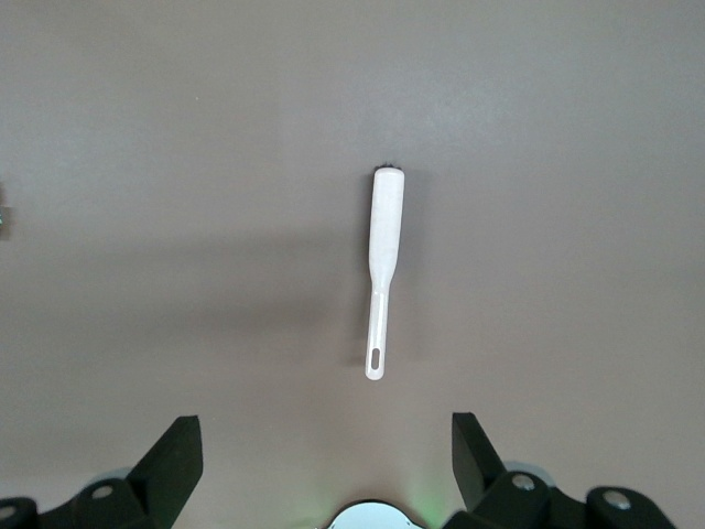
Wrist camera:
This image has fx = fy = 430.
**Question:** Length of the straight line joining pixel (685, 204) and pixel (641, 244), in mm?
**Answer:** 77

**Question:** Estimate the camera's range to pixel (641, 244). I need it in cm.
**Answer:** 60.4

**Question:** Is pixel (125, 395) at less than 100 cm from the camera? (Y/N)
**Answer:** Y.

